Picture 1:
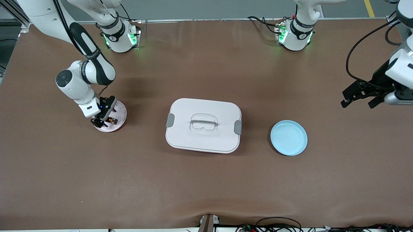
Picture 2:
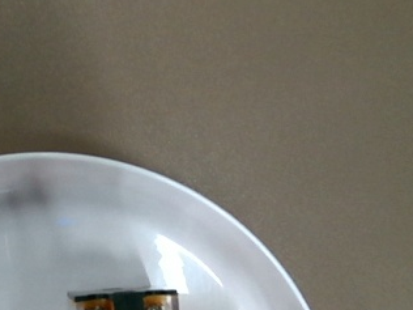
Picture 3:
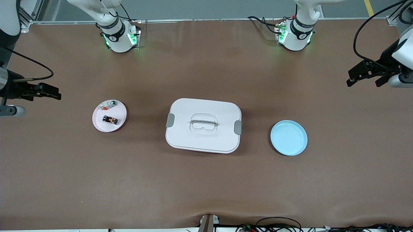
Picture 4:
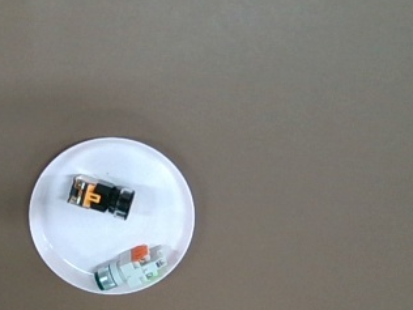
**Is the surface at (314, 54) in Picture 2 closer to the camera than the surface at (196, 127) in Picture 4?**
Yes

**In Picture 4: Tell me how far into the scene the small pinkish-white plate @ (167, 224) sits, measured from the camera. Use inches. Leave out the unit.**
22.4

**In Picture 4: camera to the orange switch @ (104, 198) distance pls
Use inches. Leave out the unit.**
20.6

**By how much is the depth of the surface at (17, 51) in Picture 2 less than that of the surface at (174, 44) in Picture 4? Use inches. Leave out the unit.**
14.8

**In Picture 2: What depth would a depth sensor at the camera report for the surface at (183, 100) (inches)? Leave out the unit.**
6.8

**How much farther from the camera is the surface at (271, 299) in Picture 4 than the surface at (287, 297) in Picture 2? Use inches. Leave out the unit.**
17.8

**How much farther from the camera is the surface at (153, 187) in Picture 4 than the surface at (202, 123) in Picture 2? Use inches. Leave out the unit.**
15.1

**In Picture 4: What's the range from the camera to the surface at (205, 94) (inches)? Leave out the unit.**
21.8

